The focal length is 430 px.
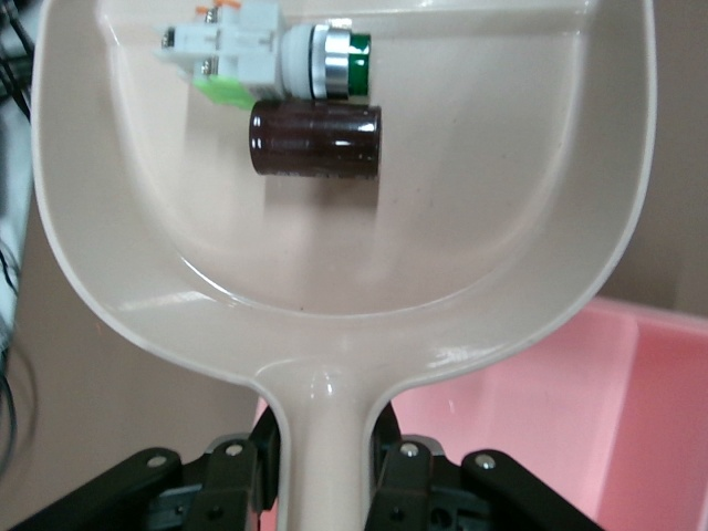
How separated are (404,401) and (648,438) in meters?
0.20

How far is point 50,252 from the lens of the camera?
40.5 cm

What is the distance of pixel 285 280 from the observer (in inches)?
8.01

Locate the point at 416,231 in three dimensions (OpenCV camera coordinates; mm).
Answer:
(28, -18, 202)

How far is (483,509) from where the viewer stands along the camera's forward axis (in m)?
0.10

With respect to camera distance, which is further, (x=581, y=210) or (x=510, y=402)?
(x=510, y=402)

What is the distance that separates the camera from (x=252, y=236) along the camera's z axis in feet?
0.67

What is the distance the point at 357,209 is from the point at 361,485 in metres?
0.12

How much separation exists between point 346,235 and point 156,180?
95 millimetres

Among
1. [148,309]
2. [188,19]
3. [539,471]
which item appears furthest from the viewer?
[539,471]

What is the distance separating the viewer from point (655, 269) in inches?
15.07

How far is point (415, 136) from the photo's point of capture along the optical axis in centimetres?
20.0

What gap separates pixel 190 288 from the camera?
192 millimetres

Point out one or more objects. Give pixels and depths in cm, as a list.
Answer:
- white-grey block [238, 55]: 17.6 cm
- dark cylinder [315, 138]: 18.3 cm

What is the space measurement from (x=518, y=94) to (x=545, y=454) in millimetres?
325

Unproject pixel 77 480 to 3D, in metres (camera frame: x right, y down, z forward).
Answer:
(-0.265, 0.200, 0.403)

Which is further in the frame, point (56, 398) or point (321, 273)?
point (56, 398)

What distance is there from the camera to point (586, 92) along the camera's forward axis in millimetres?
189
